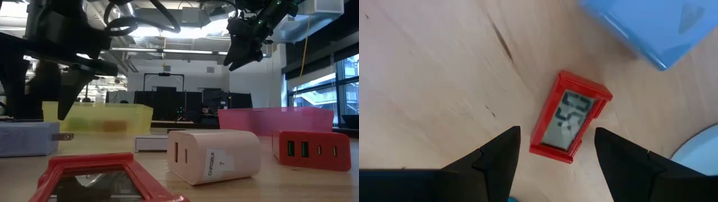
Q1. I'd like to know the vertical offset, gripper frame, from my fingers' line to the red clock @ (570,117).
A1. up: 3 mm

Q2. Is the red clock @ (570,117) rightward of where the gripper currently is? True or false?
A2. true

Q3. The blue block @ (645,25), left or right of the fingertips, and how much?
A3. right: 41 mm

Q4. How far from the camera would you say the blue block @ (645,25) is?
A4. about 87 mm

